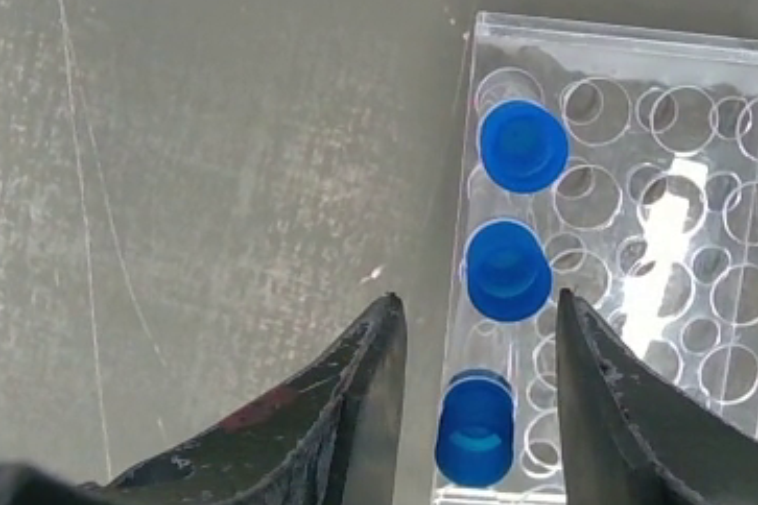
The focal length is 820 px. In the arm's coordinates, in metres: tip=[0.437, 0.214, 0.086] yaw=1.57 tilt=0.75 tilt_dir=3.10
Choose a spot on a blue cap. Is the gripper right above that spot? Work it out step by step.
Blue cap: at (472, 451)
Spot straight below the gripper: (475, 254)
Error right in the image ≈ -0.002 m
Error up in the image ≈ -0.020 m
Image right, in the arm's axes = (cos(yaw), sin(yaw)) = (cos(1.57), sin(1.57)) = (0.001, 1.000)
Image up, in the arm's axes = (-sin(yaw), cos(yaw)) = (-1.000, 0.001)
Move = error right × image right + error up × image up = -0.002 × (0.001, 1.000) + (-0.020) × (-1.000, 0.001) = (0.020, -0.002) m
New position = tip + move = (0.437, 0.214) + (0.020, -0.002) = (0.457, 0.212) m
Length of the move = √(0.020² + (-0.002)²) = 0.02010 m
Lined up (within 0.02 m)? 0.02010 ≥ 0.02, so no
